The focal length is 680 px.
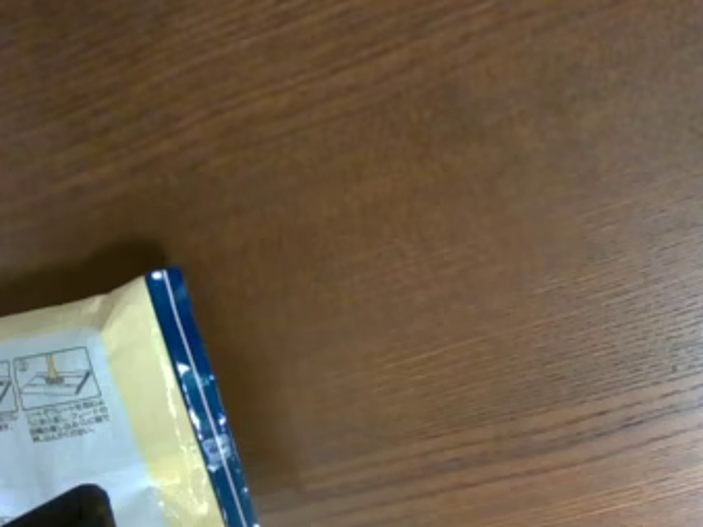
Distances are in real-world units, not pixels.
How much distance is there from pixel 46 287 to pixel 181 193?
73 millimetres

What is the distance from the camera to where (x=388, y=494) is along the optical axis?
0.965 feet

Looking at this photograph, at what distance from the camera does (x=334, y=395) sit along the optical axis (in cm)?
28.3

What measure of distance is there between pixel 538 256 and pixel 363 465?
119 mm

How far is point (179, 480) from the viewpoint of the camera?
27.1 cm

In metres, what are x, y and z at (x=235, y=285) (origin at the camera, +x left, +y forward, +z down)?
(0.045, 0.276, 0.009)

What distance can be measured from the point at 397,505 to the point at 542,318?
10.8 cm

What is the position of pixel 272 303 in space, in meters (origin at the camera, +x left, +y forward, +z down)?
(0.030, 0.276, 0.016)

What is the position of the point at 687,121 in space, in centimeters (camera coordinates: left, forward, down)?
(-11.9, 22.6, -5.1)

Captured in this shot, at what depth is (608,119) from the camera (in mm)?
231

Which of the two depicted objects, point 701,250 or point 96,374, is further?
point 96,374

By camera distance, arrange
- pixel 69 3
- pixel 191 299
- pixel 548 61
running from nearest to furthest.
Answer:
pixel 548 61 → pixel 69 3 → pixel 191 299

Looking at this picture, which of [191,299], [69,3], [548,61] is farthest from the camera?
[191,299]

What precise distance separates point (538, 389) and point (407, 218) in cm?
8.8

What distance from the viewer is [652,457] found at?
0.267 metres

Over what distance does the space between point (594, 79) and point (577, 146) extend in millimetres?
24

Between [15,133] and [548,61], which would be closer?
[548,61]

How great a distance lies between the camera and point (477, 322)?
263 mm

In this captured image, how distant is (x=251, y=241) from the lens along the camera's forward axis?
0.269 m

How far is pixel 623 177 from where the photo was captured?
0.236m

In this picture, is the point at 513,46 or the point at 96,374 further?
the point at 96,374

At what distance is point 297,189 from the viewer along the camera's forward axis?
26.0 cm

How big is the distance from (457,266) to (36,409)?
0.170m
